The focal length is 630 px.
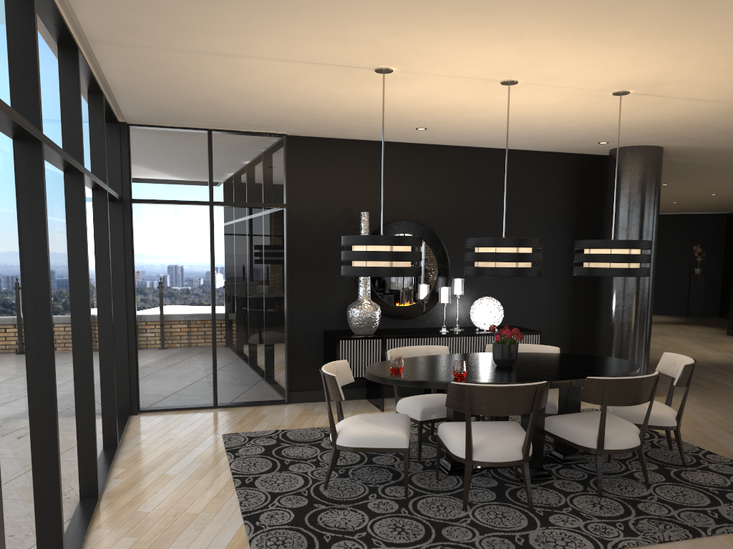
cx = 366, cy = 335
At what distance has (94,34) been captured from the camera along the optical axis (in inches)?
136

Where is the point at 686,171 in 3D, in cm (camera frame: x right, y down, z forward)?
(437, -224, 865)

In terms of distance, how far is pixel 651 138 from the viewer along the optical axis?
20.6 ft

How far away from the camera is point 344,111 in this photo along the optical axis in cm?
524

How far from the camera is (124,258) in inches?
231

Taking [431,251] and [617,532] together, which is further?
[431,251]

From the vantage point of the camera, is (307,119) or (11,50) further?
(307,119)

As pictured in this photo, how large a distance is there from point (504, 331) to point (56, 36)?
321 cm

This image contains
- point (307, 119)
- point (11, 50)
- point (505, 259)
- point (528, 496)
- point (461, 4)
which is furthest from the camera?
point (307, 119)

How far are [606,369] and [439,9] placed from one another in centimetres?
266

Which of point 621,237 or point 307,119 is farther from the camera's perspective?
point 621,237

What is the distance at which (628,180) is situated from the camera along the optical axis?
6.77 metres

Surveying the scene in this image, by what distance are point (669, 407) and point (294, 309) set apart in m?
3.59

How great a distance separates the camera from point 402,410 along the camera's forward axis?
4.89 metres

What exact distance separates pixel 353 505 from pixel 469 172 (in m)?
4.29

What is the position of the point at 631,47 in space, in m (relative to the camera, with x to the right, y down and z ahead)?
(1.50, -1.63, 3.58)

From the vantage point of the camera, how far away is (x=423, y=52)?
3.71 meters

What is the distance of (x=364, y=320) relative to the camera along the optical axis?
20.3ft

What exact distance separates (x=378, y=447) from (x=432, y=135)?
3.54m

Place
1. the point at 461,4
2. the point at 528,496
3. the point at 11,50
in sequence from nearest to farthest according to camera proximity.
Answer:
the point at 11,50, the point at 461,4, the point at 528,496

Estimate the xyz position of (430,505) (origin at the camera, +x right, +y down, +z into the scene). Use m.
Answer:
(0.40, 1.06, 3.92)

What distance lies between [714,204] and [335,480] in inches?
507

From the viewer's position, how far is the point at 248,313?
6389 millimetres
